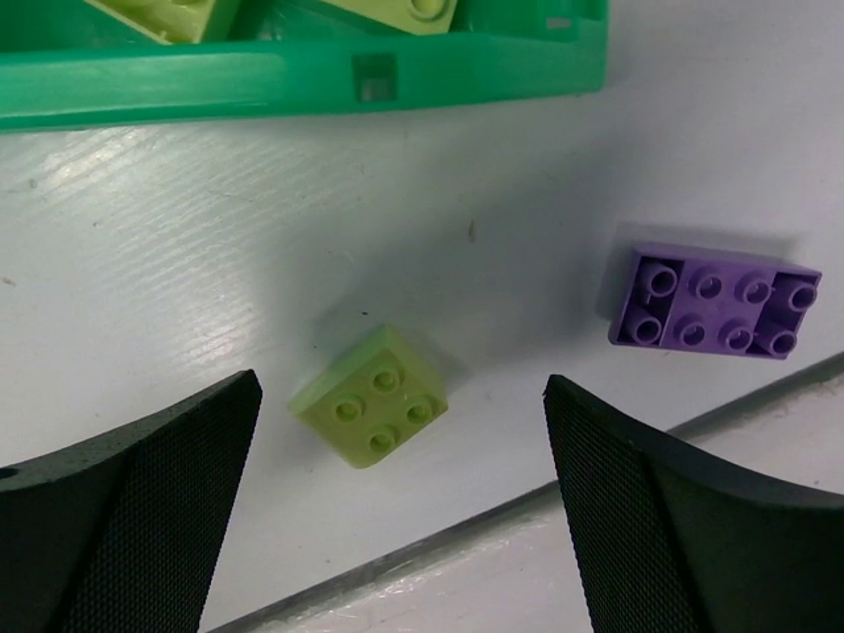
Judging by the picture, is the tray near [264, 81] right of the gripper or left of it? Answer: left
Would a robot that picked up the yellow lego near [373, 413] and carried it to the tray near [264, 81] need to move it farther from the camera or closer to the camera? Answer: closer
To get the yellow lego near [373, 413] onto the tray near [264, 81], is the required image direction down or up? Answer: up
